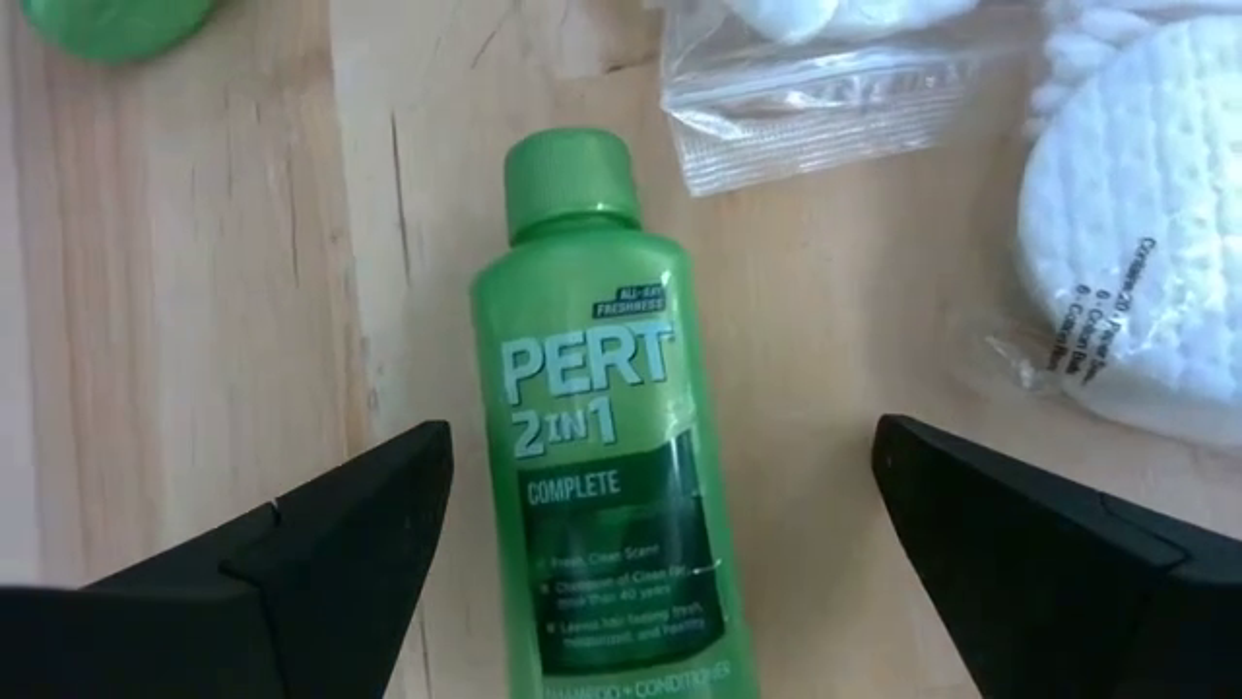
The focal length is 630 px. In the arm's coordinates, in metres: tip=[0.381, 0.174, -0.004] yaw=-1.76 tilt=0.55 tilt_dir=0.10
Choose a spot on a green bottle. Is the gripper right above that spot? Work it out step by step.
Green bottle: pixel (606, 437)
Going straight down, the gripper lands at: (679, 452)
Error right in the picture ≈ -0.008 m
Error up in the picture ≈ 0.001 m
Picture right, in the arm's axes = (cos(yaw), sin(yaw)) = (cos(-1.76), sin(-1.76)) = (-0.188, -0.982)
Picture up, in the arm's axes = (-sin(yaw), cos(yaw)) = (0.982, -0.188)
Move = error right × picture right + error up × picture up = -0.008 × (-0.188, -0.982) + 0.001 × (0.982, -0.188) = (0.002, 0.008) m
Goal = tip + move = (0.381, 0.174) + (0.002, 0.008) = (0.383, 0.182) m
Length of the move = √(0.002² + 0.008²) = 0.008 m
Lined up (within 0.02 m)? 0.008 < 0.02, so yes
